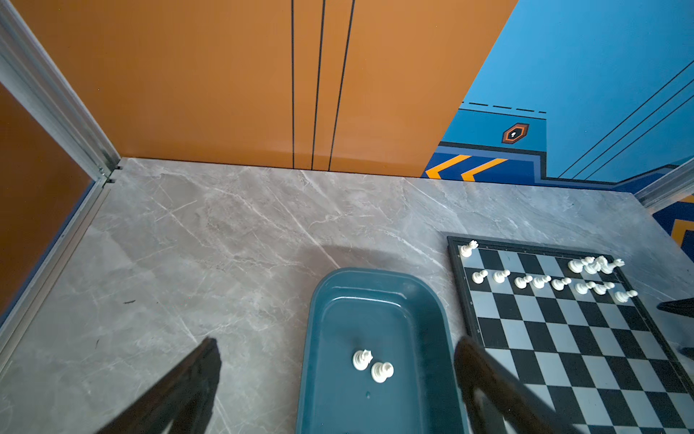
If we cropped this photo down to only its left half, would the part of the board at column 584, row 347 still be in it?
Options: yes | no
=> no
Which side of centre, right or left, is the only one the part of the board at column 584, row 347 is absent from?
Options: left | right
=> left
